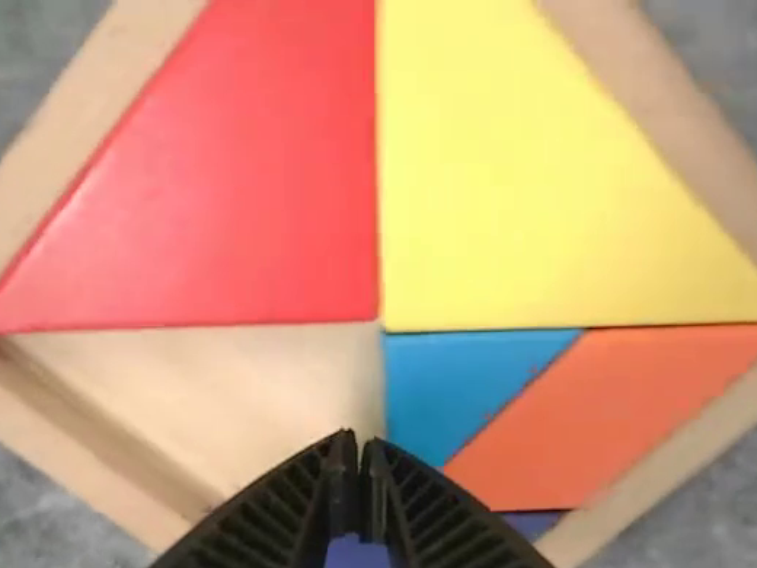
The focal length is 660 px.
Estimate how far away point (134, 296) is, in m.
0.112
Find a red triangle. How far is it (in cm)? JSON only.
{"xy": [223, 190], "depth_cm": 10.6}
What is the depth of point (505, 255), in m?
0.109
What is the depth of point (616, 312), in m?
0.112
